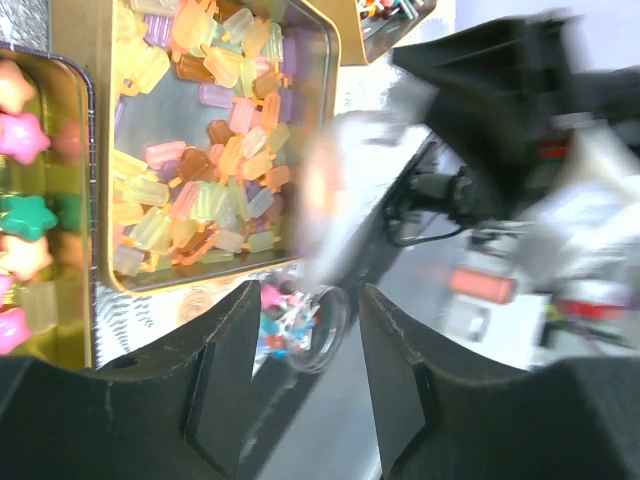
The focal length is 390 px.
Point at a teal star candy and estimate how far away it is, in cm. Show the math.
Position in the image: (25, 219)
Edges: (28, 196), (28, 240)
Apparent size = 240 - 196 = 44 px
Physical size ≈ 2.1 cm
Distance = focal length * physical size / apparent size = 390 * 2.1 / 44 = 18.6 cm
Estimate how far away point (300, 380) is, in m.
0.466
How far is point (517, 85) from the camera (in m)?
0.222
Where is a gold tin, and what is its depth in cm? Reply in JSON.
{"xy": [83, 25], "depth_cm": 17.6}
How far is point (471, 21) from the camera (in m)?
0.669
